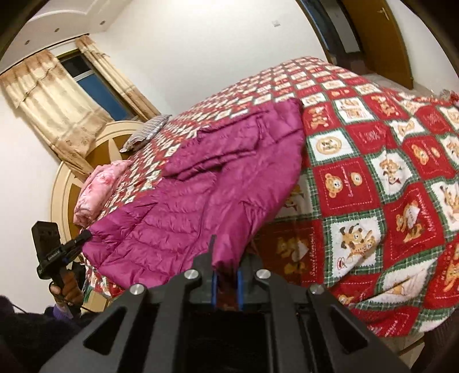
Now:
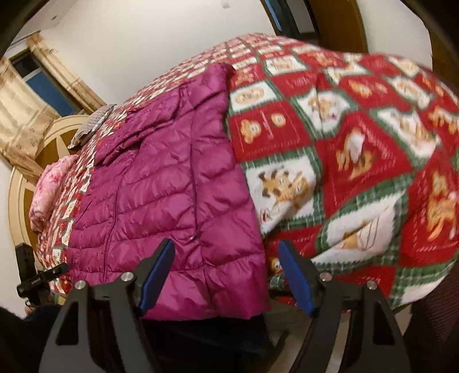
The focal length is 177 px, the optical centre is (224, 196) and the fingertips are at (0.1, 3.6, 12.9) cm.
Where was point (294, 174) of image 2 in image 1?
[366, 231]
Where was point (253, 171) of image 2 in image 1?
[336, 225]
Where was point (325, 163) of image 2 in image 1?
[388, 224]
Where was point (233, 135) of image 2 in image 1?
[318, 186]
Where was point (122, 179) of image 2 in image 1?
[208, 199]
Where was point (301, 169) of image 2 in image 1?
[371, 228]
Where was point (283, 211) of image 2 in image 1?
[355, 262]
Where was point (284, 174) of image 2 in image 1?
[358, 230]
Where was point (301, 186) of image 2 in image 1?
[370, 243]
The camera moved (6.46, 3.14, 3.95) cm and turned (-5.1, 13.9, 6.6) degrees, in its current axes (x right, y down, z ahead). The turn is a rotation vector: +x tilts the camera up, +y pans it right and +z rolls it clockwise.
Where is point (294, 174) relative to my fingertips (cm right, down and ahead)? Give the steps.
In image 1: (366, 231)
Lens distortion: too large to triangulate
Depth by eye ≈ 16.4 cm
Right of the camera ≈ 6.9 cm
Down from the camera ≈ -2.2 cm
Offset = (right, down, depth) - fingertips = (6.9, -2.2, 16.4) - (0.1, 3.6, 12.9) = (6.8, -5.8, 3.5) cm
Between the fingers? no
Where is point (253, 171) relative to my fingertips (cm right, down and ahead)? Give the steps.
In image 1: (336, 225)
Lens distortion: too large to triangulate
Depth by eye ≈ 18.6 cm
Right of the camera = (x - centre x) × depth / focal length = (253 - 224) × 18.6 / 177 = 3.0 cm
Down from the camera = (y - centre y) × depth / focal length = (171 - 196) × 18.6 / 177 = -2.6 cm
Offset = (right, down, depth) - fingertips = (3.0, -2.6, 18.6) - (0.1, 3.6, 12.9) = (2.9, -6.2, 5.7) cm
Between the fingers? no
